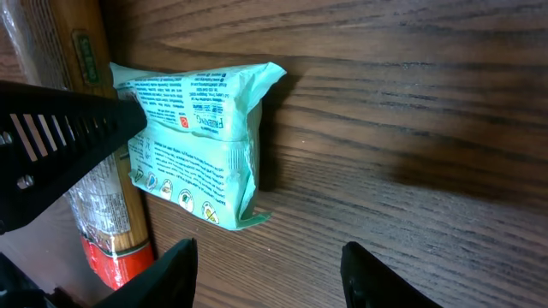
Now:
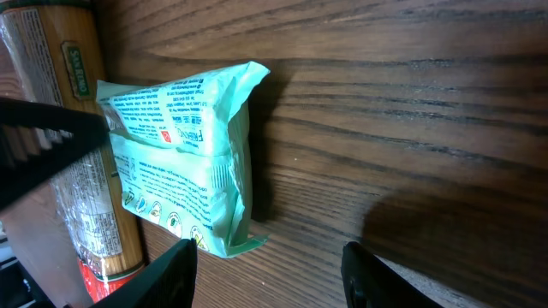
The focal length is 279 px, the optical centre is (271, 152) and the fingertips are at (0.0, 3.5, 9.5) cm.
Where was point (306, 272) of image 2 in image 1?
[309, 237]
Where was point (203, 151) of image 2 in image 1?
[222, 136]
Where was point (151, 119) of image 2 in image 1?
[171, 105]
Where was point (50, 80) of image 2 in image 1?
[61, 67]
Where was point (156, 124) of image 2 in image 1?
[176, 110]
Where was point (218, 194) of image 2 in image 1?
[233, 174]
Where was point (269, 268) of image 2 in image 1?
[275, 236]
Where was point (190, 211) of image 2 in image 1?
[202, 189]
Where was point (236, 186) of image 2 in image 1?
[250, 168]
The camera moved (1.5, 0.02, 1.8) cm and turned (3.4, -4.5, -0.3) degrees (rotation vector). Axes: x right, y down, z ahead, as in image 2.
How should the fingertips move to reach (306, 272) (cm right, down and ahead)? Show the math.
In image 1: (309, 237)
Lens distortion: small
With the camera's turn undone = (309, 237) rotated by (-3.4, 4.5, 0.3) degrees = (332, 257)
Disparity in x = 332 - 306 = 26 px
Pixels from centre = 332 - 271 = 61 px
Depth = (focal length · move right - pixels from centre · move ahead) / disparity = (279 · 1.5 - 61 · 1.8) / 26 = (418.5 - 109.8) / 26 = 308.7 / 26 = 11.9 cm
Right of the camera = (x - centre x) · depth / focal length = (306 - 271) · 11.9 / 279 = 1.5 cm
Down from the camera = (y - centre y) · depth / focal length = (272 - 152) · 11.9 / 279 = 5.1 cm
From the fingertips = (right, down, depth) - fingertips = (1.5, 5.1, 11.9) - (0.0, 3.5, 9.5) = (1.5, 1.6, 2.4) cm
Between the fingers? no
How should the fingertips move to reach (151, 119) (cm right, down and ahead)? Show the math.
In image 1: (171, 105)
Lens distortion: small
With the camera's turn undone = (171, 105) rotated by (-3.4, 4.5, 0.3) degrees = (196, 122)
Disparity in x = 196 - 151 = 45 px
Pixels from centre = 196 - 271 = -75 px
Depth = (focal length · move right - pixels from centre · move ahead) / disparity = (279 · 1.5 - (-75) · 1.8) / 45 = (418.5 - (-135)) / 45 = 553.5 / 45 = 12.3 cm
Right of the camera = (x - centre x) · depth / focal length = (151 - 271) · 12.3 / 279 = -5.3 cm
Down from the camera = (y - centre y) · depth / focal length = (119 - 152) · 12.3 / 279 = -1.5 cm
From the fingertips = (right, down, depth) - fingertips = (-5.3, -1.5, 12.3) - (0.0, 3.5, 9.5) = (-5.3, -5.0, 2.8) cm
Between the fingers? no
